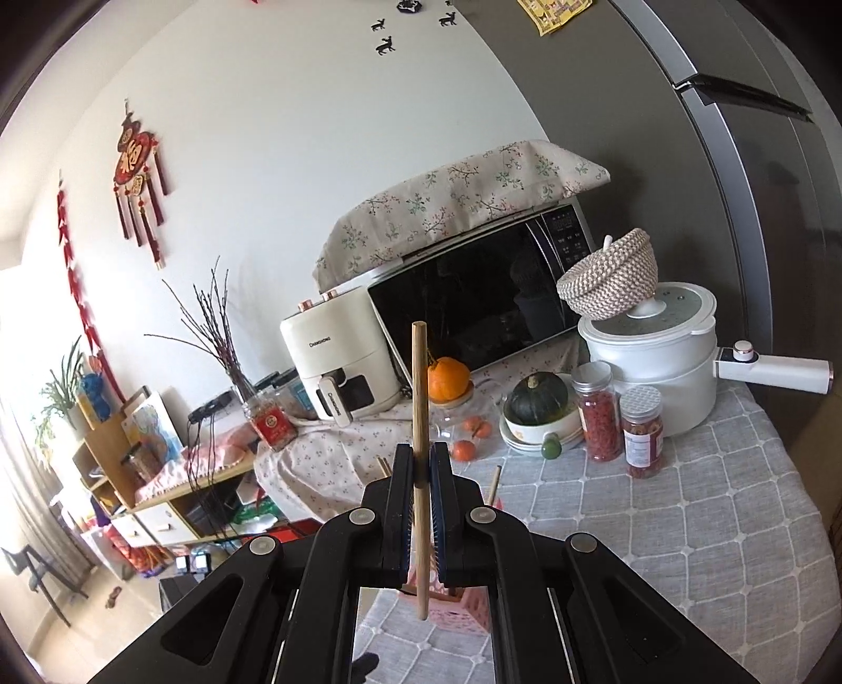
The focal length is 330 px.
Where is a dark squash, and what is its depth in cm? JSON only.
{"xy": [536, 400], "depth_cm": 49.9}
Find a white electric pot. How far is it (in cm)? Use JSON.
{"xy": [662, 345], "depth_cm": 32.3}
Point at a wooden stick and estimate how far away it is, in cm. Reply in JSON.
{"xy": [495, 478], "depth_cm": 48.7}
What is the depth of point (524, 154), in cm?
48.7
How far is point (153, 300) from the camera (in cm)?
90.5
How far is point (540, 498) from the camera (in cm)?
43.1
